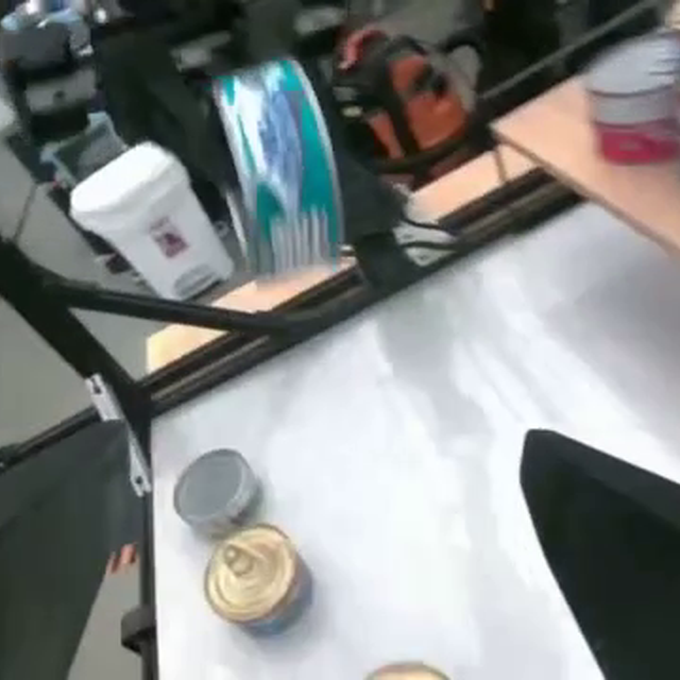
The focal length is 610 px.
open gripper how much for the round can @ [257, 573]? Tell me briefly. Maybe 83 millimetres.
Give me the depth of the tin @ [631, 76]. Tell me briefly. Close to 456 millimetres.
